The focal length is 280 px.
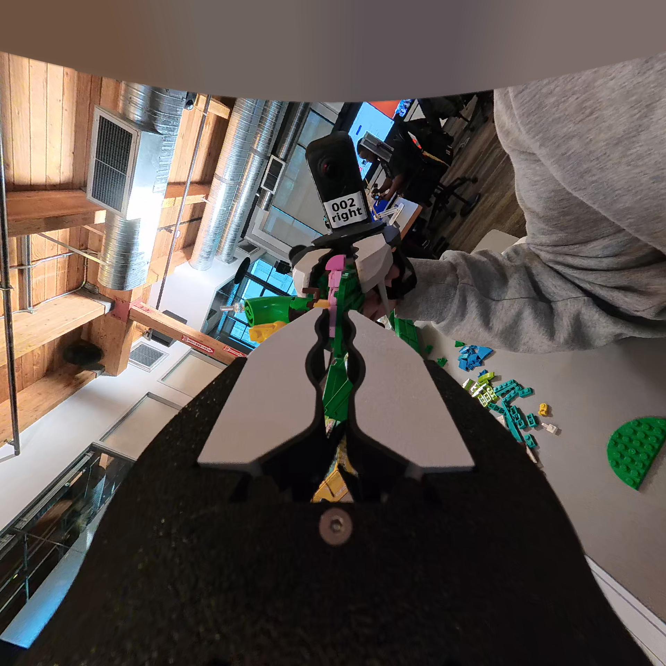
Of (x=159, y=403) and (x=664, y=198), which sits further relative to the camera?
(x=159, y=403)

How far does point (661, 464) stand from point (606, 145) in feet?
0.810

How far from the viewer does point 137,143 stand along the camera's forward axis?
2023mm

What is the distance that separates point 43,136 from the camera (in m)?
2.255

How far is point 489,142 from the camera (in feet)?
10.144

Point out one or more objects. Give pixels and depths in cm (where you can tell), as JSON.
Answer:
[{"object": "green half-round plate", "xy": [636, 450], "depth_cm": 24.0}, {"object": "grey table", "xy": [594, 378], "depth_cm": 29.9}, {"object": "brick model", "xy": [339, 389]}]

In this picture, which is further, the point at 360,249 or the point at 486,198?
the point at 486,198

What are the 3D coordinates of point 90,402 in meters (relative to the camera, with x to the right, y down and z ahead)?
(-3.256, 0.935, 3.754)

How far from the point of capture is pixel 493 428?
7.2cm

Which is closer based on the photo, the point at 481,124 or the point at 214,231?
the point at 481,124

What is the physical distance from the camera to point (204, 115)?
3184 millimetres

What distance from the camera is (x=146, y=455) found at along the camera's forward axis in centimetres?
6.5

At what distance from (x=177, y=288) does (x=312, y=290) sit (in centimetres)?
553.1

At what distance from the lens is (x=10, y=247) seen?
243.6cm

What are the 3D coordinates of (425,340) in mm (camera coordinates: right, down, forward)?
(227, 18, 688)

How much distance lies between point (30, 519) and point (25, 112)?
3.623m

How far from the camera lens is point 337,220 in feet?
0.960

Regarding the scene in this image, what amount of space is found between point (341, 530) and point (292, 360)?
0.053 meters
